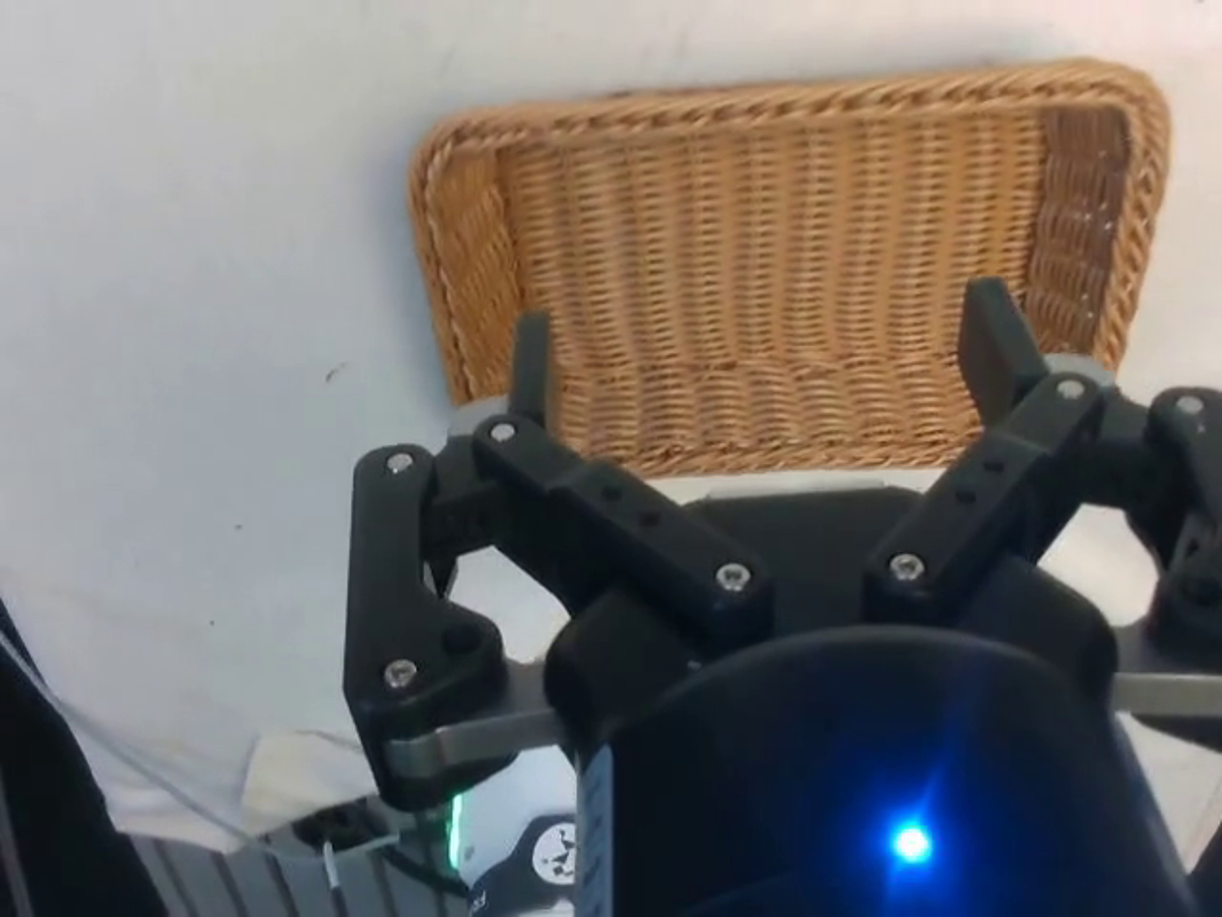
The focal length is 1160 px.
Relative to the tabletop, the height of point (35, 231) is 0 centimeters.
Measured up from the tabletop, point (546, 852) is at 12 centimeters.
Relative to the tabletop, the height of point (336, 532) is 0 centimeters.
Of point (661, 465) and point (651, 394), point (651, 394) is lower.
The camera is 49 centimeters above the tabletop.
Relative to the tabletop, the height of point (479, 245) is 4 centimeters.
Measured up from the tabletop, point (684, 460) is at 5 centimeters.
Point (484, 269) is 3 centimeters above the tabletop.
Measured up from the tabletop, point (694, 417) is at 3 centimeters.
